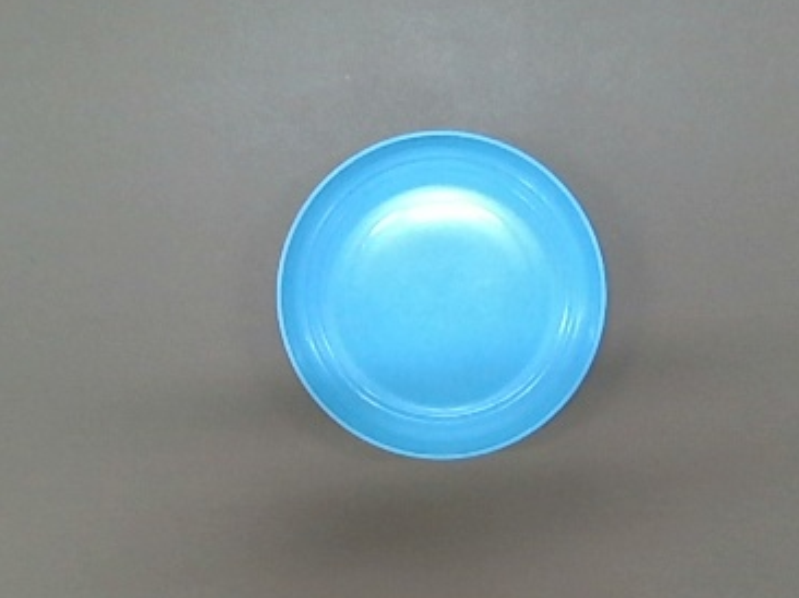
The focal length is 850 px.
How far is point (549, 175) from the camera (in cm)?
48.6
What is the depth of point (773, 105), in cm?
50.1
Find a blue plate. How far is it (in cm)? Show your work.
Pixel: (442, 267)
Endpoints: (278, 294), (605, 294)
Apparent span = 605 − 278 = 327 px
Actual span ≈ 19.6 cm
Distance from the camera = focal length × actual span ÷ apparent span = 850 × 19.6 ÷ 327 = 50.9 cm
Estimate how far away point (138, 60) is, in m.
0.50
